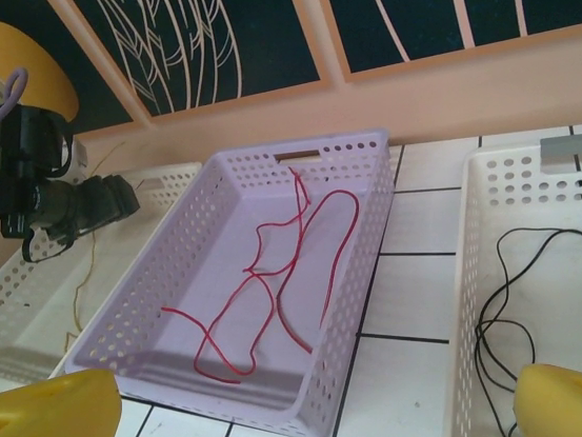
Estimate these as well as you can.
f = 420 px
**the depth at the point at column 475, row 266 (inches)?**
14.1 in

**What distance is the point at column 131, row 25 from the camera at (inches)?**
23.3 in

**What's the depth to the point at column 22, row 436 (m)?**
0.066 m

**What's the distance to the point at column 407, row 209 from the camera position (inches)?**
19.0 in

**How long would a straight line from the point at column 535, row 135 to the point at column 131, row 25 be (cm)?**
55.1 cm

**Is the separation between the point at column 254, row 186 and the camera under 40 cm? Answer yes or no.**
no

